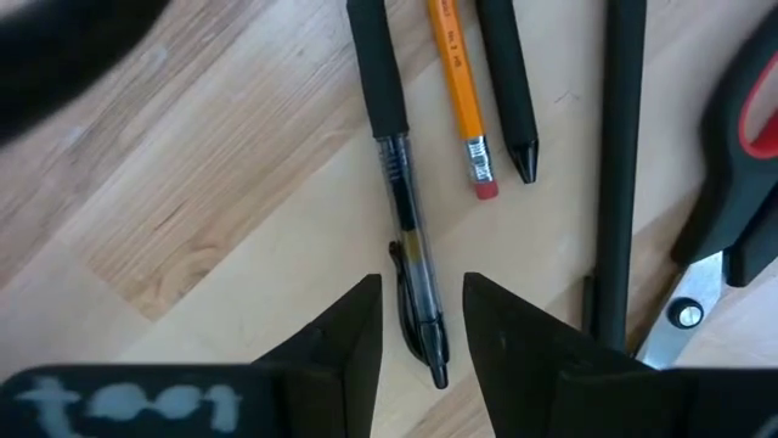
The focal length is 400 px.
How much should the claw move across and up or down to aim at the scissors at pixel 725,250?
a: 98 millimetres to the left; 4 millimetres up b: 98 millimetres to the right; 4 millimetres up
b
tcp to the pen at pixel 426,340 along the approach axis, how far
Answer in mm.
14 millimetres.
How much further along its pointing direction must the tool tip go to reach the level of the scissors at pixel 725,250? Answer in mm.
19 millimetres.
